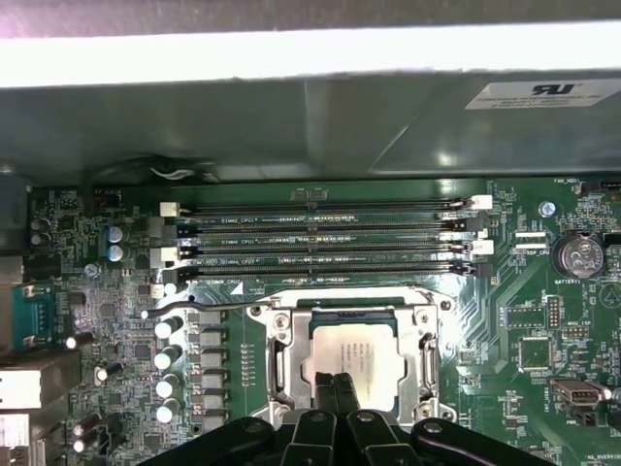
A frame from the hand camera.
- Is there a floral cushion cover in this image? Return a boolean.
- False
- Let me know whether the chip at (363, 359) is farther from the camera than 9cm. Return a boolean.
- True
